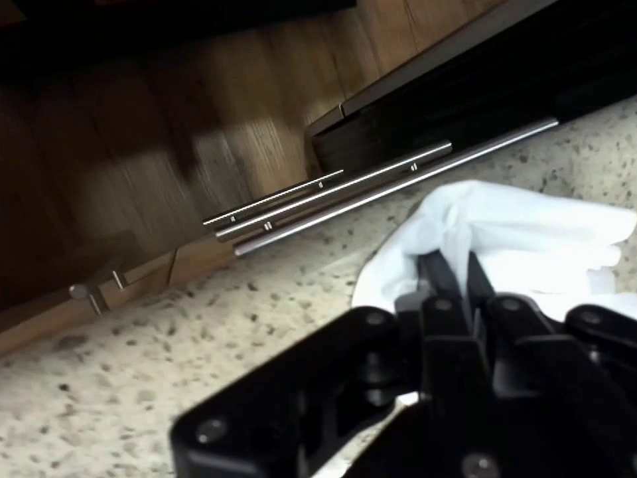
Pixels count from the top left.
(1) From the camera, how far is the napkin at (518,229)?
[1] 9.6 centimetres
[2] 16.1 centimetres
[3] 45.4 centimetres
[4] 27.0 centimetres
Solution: 2
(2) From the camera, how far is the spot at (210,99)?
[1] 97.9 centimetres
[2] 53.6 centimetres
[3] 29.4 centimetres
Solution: 1
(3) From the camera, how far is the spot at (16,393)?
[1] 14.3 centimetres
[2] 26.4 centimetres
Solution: 1
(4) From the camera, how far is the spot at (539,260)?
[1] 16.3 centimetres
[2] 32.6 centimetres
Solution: 1
